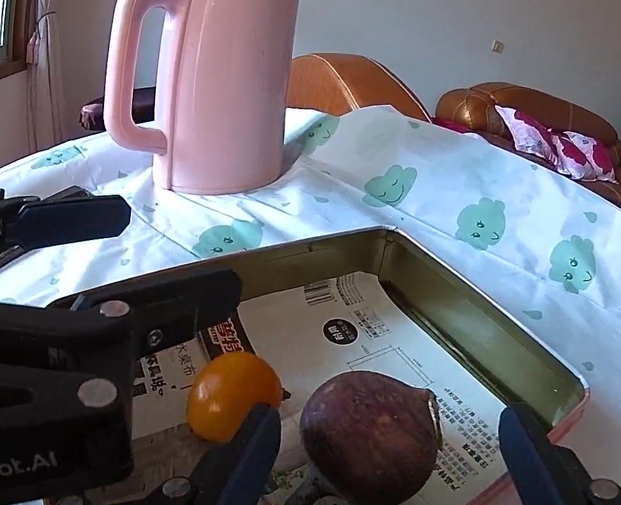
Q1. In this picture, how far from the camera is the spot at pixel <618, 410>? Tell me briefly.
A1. Roughly 16.4 centimetres.

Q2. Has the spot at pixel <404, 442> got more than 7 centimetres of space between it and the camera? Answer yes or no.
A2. yes

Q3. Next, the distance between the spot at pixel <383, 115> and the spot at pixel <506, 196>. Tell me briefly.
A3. Approximately 16.5 centimetres.

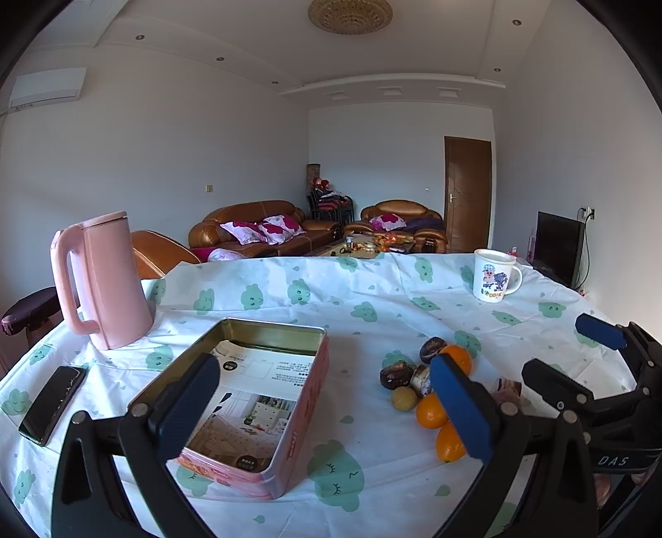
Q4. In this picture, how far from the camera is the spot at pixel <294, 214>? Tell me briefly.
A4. Roughly 379.5 centimetres.

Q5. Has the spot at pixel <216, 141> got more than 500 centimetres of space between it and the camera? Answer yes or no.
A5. no

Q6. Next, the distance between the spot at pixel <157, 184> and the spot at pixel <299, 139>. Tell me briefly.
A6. Approximately 304.7 centimetres.

